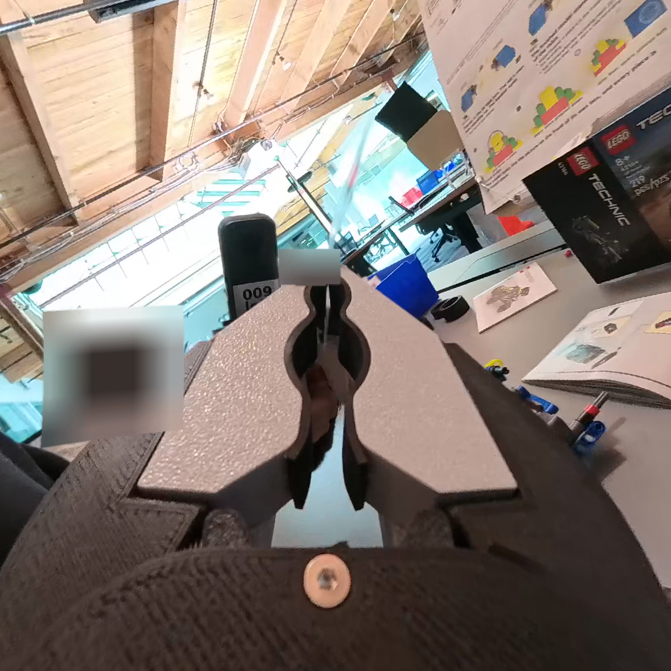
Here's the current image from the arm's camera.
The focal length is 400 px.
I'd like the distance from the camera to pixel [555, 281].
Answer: I'd say 507 mm.
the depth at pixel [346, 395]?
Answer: I'd say 236 mm.
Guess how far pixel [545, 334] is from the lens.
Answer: Maybe 420 mm.
